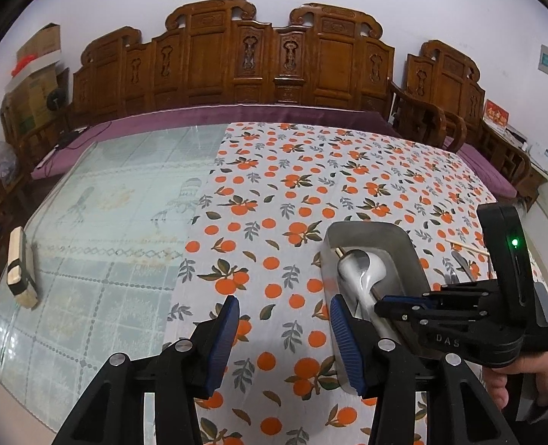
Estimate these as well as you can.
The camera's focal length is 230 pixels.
Input: Which one is deeper in the image, pixel (358, 107) or pixel (143, 319)?
1: pixel (358, 107) 2: pixel (143, 319)
Output: 1: pixel (358, 107)
Input: Let me know the depth of pixel (163, 301).
1: 132 mm 2: 269 mm 3: 1115 mm 4: 547 mm
Output: 2: 269 mm
Input: Let me know the depth of pixel (183, 114).
1: 1054 mm 2: 605 mm
Output: 1: 1054 mm
